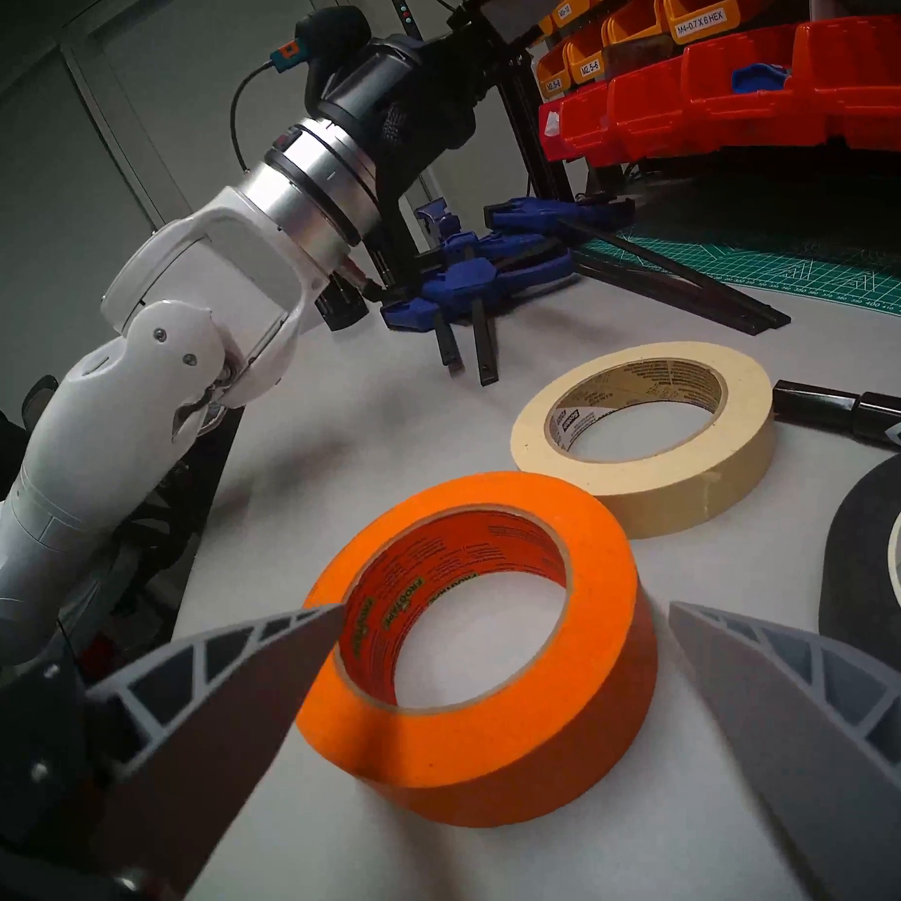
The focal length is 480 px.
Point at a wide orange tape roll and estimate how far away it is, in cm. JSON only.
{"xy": [512, 753], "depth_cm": 10.2}
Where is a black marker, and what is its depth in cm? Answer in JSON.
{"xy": [900, 423], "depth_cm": 15.6}
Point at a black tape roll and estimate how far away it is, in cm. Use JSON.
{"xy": [861, 612], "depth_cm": 10.5}
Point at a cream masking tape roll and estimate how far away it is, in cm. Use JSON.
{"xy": [669, 490], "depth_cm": 16.6}
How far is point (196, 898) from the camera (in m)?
0.127
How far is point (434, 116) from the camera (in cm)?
24.9
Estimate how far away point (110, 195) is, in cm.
160.2
